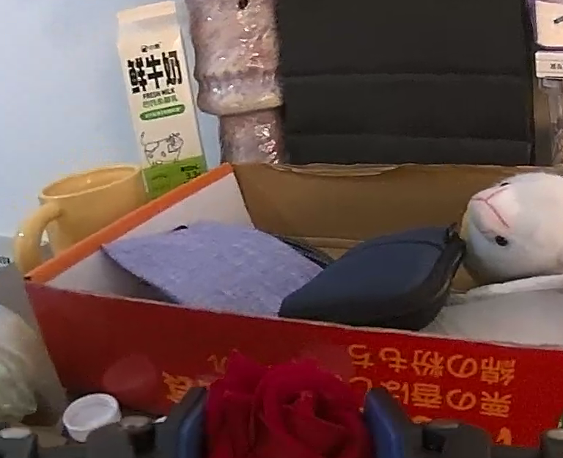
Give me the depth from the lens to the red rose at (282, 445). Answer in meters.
The depth is 0.11 meters.

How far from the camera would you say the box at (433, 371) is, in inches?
Roughly 7 inches.

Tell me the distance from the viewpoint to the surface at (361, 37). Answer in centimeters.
I'd say 52 centimeters.

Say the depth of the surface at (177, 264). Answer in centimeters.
It's about 31 centimeters away.

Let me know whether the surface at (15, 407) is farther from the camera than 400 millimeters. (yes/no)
No

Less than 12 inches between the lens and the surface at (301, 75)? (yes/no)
No

